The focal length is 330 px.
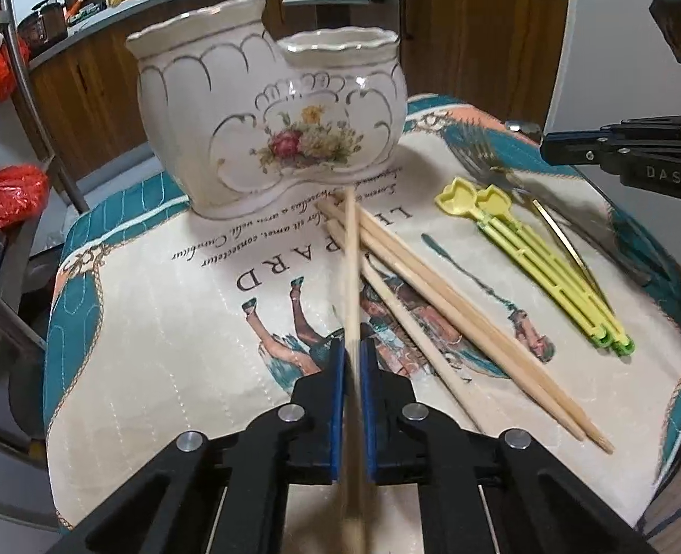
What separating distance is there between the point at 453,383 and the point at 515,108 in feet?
1.828

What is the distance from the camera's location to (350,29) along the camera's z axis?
19.0cm

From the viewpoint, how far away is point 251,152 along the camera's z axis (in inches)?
6.73

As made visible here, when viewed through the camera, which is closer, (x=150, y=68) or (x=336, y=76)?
(x=150, y=68)

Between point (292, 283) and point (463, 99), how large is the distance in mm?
603

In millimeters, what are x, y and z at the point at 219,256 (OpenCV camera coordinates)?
(-72, -12, 183)

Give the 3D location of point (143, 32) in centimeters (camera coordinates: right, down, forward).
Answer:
(-10.0, -12.1, 10.5)

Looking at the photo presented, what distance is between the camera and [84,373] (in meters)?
0.134

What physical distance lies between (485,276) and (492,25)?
533 millimetres

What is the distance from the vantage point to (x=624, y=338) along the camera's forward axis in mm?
118

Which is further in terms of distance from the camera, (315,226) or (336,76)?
(315,226)

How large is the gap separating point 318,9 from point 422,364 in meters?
1.070

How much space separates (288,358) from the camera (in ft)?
0.462

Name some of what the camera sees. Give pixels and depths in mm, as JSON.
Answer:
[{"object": "white ceramic two-pot utensil holder", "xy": [269, 109], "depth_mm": 159}, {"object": "wooden chopstick", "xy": [351, 263], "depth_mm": 159}, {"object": "printed cloth", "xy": [169, 348], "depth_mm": 145}]

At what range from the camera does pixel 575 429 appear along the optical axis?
0.101 m

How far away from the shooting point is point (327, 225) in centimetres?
19.4

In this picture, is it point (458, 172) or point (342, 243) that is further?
point (458, 172)

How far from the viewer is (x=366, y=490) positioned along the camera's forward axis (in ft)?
0.329
